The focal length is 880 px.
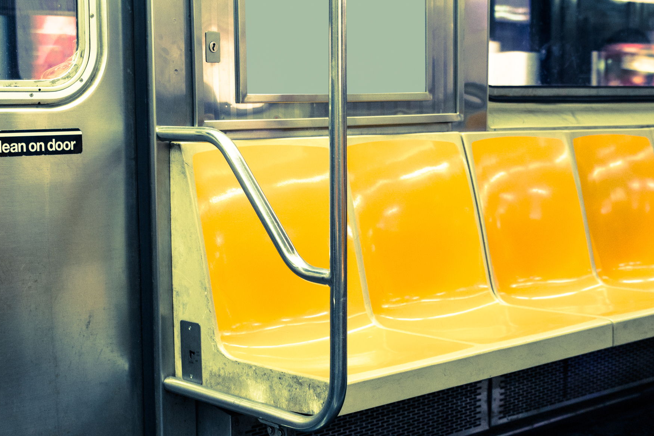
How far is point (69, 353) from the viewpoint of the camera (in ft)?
7.43

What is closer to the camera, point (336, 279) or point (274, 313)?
point (336, 279)

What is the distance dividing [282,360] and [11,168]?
81cm

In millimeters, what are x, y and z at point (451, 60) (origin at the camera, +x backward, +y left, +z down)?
(-3107, -441, -557)

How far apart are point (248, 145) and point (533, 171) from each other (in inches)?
46.6

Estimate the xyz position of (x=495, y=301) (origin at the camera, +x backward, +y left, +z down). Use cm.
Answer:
(-290, -56, 28)

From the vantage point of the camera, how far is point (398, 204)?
2.78 m

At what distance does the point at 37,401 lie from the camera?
7.25ft

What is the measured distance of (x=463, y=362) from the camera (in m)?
2.17

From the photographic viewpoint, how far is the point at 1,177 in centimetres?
212

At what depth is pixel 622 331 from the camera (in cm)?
254

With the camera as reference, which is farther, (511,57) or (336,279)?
(511,57)

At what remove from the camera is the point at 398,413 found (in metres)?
2.74

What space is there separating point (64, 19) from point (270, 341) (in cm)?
97

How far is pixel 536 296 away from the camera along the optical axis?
300 centimetres

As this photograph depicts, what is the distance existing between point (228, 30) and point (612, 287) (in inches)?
65.4

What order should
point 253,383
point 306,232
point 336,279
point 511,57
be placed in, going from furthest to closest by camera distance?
point 511,57
point 306,232
point 253,383
point 336,279

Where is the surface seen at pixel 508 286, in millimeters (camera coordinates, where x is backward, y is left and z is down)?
(-2999, -621, 234)

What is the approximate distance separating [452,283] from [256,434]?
850 millimetres

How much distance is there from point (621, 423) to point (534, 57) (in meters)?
1.53

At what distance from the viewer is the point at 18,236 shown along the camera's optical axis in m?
2.15

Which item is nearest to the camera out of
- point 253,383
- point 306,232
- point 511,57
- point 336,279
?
point 336,279

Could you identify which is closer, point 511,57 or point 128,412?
point 128,412
